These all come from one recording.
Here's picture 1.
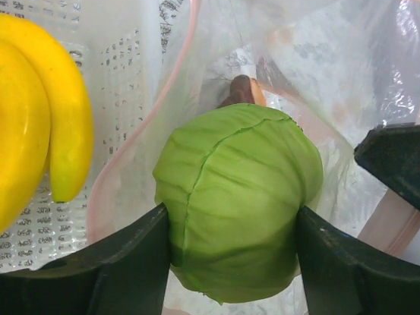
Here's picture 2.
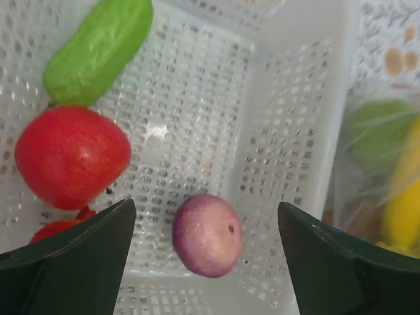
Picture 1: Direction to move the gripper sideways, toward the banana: left.
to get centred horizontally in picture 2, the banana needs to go left.
